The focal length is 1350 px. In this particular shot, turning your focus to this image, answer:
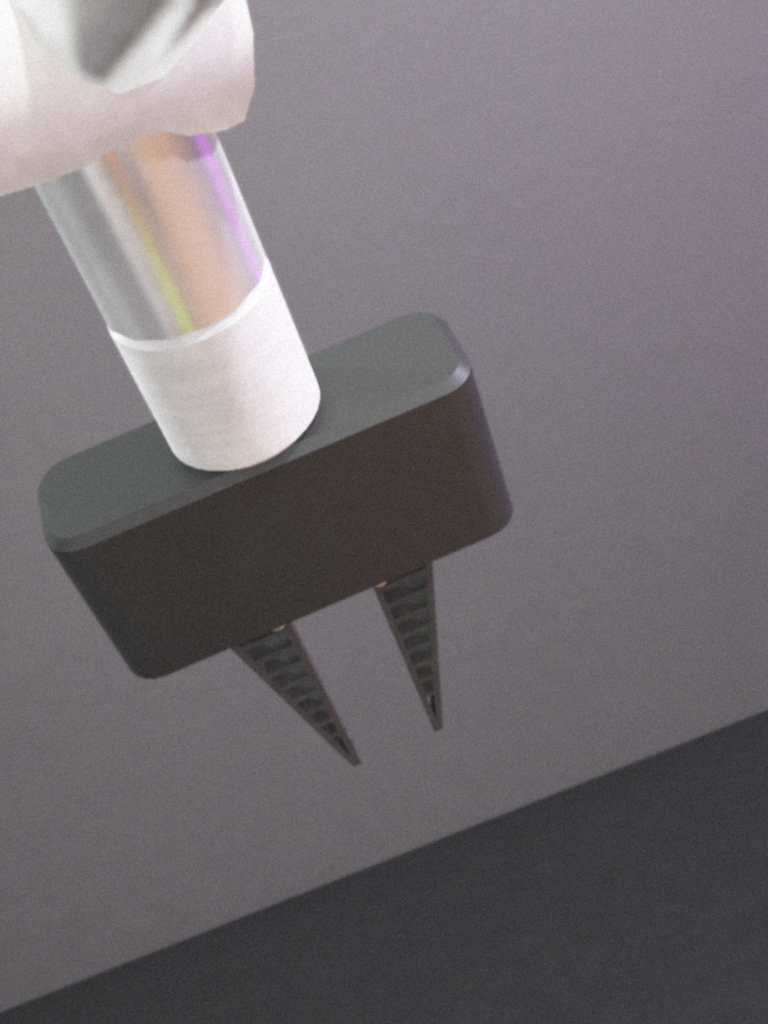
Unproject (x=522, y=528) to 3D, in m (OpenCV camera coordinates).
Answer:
(0.242, 0.029, 2.353)

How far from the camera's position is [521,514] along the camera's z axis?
92.44 inches

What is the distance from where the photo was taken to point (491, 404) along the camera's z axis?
7.552 ft

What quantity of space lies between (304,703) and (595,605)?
1.987 m

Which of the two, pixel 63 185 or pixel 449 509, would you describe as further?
pixel 449 509

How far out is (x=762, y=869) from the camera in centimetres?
202.5

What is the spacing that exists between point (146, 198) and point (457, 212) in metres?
1.981

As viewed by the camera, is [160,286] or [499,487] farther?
[499,487]

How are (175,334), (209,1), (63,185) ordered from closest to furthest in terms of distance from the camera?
(209,1) → (63,185) → (175,334)

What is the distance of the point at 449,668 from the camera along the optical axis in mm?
2372

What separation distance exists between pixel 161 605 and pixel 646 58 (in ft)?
6.825

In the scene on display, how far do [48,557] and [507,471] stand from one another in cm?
78.5

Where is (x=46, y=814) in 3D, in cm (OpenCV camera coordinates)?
(-57.0, 51.1, 227.6)

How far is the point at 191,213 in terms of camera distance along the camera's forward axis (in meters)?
0.314

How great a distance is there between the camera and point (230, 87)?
0.976 ft

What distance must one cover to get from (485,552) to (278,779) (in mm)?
535

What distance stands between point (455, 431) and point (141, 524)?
3.58 inches

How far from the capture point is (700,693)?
247.8cm

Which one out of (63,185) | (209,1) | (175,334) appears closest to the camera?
(209,1)

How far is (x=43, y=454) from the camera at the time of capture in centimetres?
217.0

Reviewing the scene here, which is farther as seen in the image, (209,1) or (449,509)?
(449,509)

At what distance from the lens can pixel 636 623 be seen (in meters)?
2.428

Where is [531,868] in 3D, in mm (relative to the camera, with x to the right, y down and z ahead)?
(244, 591, 2233)
